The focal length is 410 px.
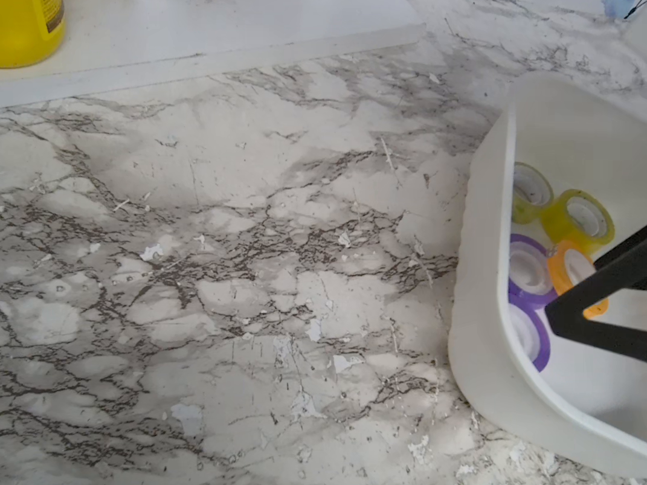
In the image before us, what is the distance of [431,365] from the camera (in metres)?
0.24

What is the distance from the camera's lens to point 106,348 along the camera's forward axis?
0.19 m

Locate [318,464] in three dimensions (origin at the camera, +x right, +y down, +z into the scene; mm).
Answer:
(-3, 103, 191)

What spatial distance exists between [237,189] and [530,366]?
183mm

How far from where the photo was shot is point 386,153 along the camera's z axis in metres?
0.32

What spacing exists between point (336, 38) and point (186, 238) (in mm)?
209

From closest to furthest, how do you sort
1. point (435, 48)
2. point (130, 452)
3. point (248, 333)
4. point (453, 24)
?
point (130, 452)
point (248, 333)
point (435, 48)
point (453, 24)

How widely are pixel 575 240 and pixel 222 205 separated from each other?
247 mm

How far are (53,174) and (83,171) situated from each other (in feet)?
0.05

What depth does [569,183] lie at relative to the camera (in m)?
0.35

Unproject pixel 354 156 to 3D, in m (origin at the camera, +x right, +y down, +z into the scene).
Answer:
(0.021, -0.056, 0.307)

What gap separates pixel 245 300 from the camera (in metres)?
0.22

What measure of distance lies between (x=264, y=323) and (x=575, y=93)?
265 millimetres

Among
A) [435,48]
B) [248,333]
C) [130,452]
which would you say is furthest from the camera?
[435,48]

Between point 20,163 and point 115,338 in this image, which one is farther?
point 20,163

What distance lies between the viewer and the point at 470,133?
0.36 metres

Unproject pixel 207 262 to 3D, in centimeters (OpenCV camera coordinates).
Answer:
(-6.6, 1.2, 22.6)

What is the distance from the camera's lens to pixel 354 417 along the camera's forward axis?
0.21 metres

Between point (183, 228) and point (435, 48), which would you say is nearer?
point (183, 228)

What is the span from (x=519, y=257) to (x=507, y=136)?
3.17 inches

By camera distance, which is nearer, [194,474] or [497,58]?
[194,474]

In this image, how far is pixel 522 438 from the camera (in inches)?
8.79

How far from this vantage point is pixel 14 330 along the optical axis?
177 mm
